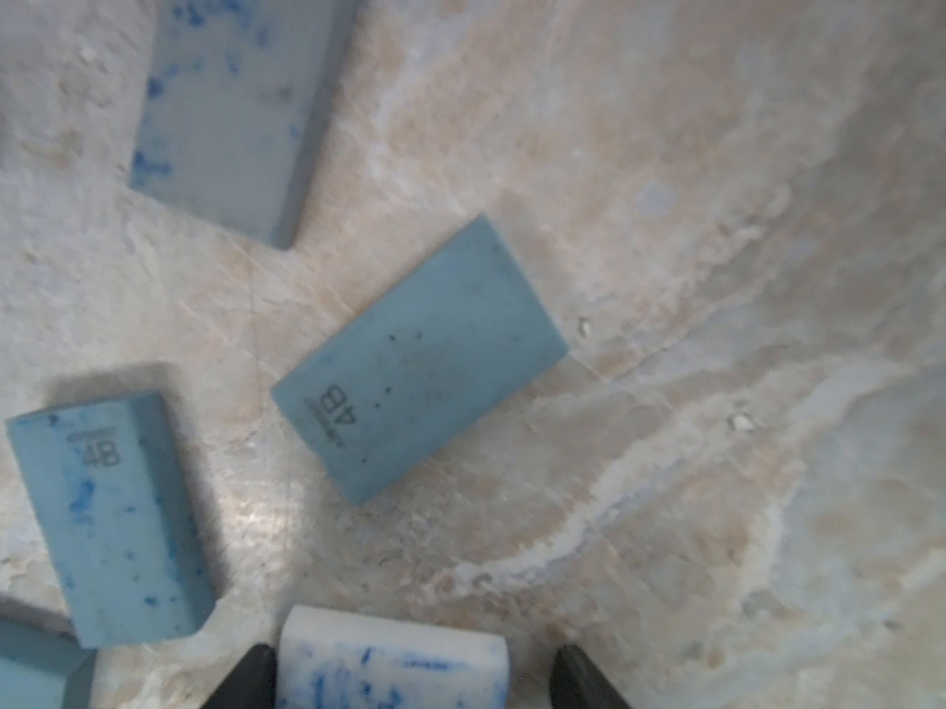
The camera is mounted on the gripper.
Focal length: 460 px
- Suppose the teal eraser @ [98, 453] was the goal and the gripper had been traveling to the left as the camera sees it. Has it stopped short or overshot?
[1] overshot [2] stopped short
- [2]
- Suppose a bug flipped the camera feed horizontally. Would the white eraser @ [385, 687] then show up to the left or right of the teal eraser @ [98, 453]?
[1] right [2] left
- [2]
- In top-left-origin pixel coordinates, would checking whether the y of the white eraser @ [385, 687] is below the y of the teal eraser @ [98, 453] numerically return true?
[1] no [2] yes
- [1]
